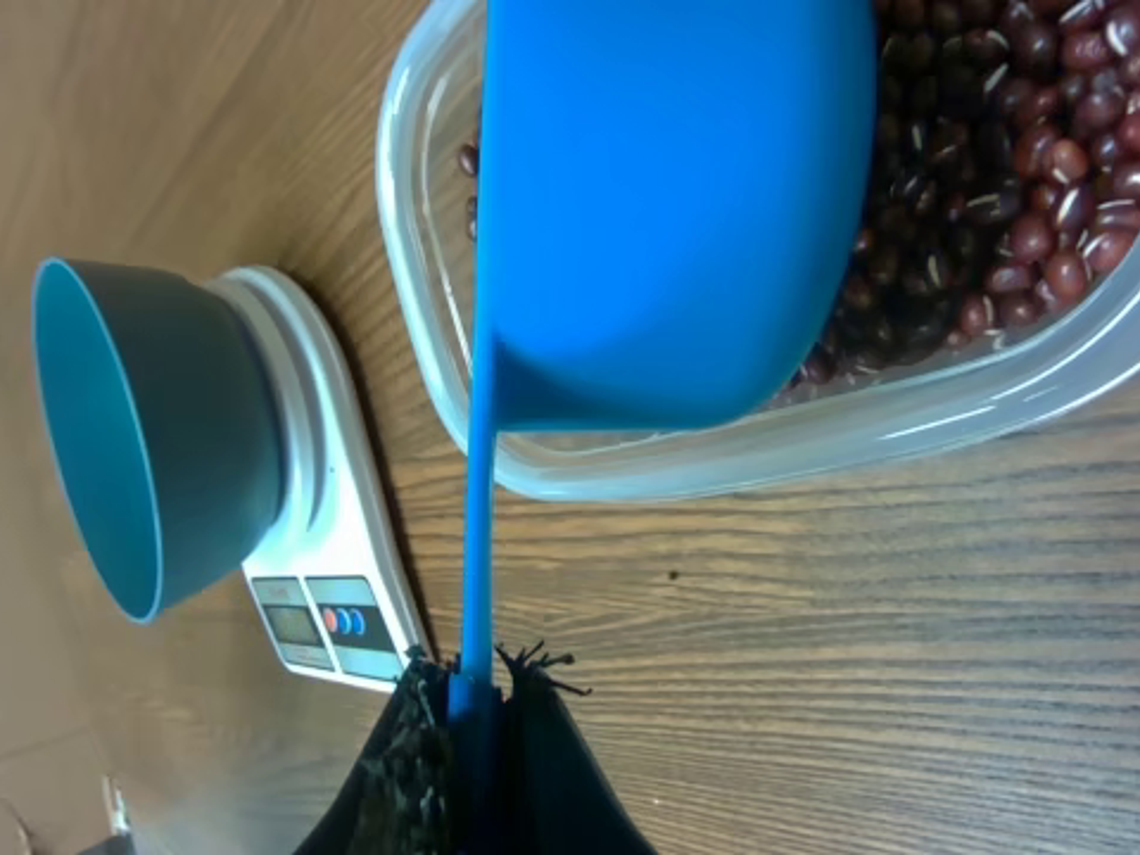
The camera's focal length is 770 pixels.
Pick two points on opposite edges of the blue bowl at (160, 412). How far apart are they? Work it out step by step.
Real span ≈ 13.9 cm
Edges: (123, 268), (203, 588)
Span in pixels = √((203 − 123)² + (588 − 268)²) = 330 px
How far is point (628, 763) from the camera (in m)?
0.279
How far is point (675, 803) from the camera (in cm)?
26.6
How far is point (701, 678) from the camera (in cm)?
24.7
